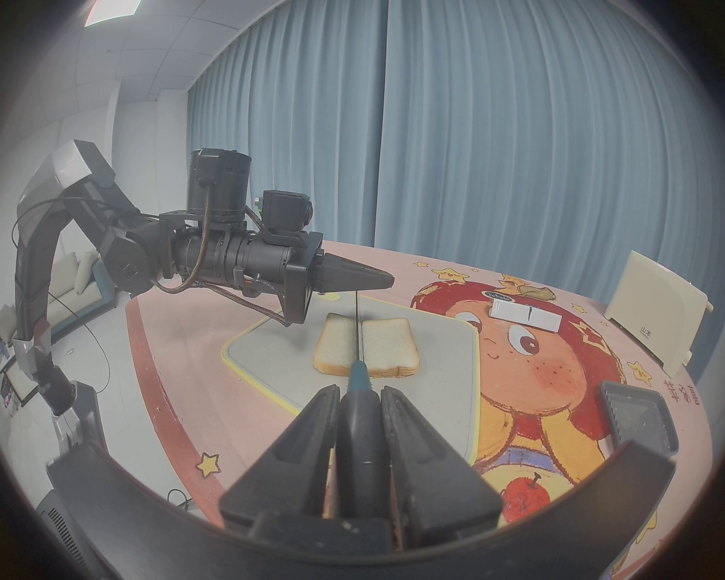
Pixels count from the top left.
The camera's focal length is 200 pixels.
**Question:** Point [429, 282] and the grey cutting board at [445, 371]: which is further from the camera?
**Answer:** Point [429, 282], by depth.

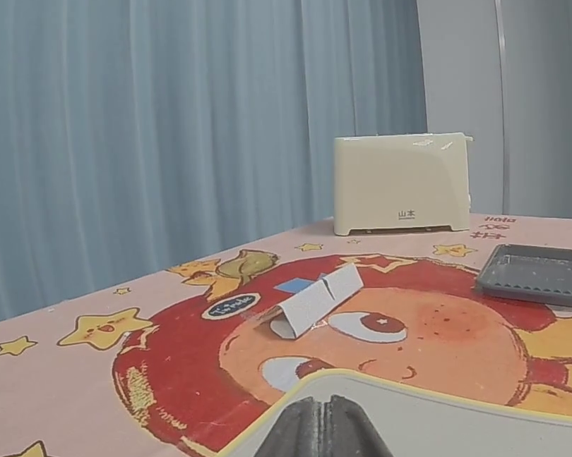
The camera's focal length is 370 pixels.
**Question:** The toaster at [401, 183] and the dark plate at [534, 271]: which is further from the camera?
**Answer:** The toaster, by depth.

